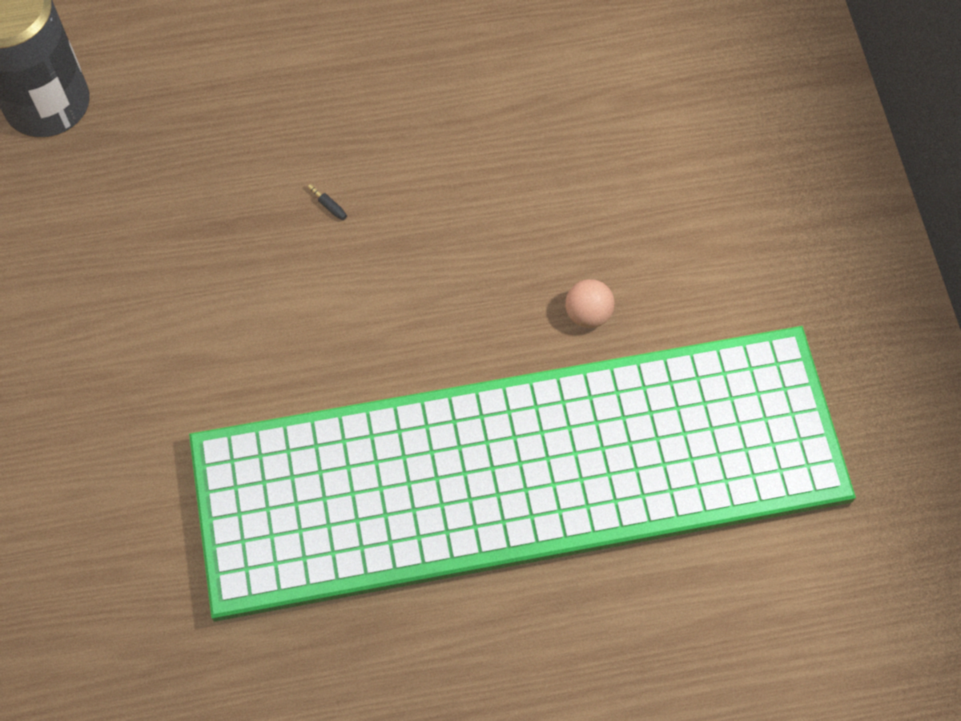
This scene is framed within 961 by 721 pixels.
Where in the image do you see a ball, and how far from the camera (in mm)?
(589, 304), 1021 mm

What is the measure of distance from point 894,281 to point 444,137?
35.0 cm

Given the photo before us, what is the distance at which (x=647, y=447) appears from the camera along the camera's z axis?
3.265 feet

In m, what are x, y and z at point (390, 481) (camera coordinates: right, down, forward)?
(-0.060, 0.081, 0.984)

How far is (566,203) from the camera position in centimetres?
109.0

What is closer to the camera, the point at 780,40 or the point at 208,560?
the point at 208,560

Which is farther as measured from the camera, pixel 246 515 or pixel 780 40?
pixel 780 40

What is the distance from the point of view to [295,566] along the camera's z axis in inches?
37.79

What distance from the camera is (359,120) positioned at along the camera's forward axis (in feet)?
3.670

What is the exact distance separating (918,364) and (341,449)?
16.16 inches

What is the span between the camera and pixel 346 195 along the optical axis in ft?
3.584

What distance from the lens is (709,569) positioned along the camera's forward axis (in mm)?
978

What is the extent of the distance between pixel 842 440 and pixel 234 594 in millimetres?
425

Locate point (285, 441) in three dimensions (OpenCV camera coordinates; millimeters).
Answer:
(-132, 55, 998)

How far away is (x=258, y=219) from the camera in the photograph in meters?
1.084

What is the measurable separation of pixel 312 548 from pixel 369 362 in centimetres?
14.5

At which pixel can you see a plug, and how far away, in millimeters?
(329, 203), 1080 millimeters

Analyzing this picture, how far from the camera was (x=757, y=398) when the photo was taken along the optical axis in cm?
101.0

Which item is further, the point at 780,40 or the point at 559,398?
the point at 780,40
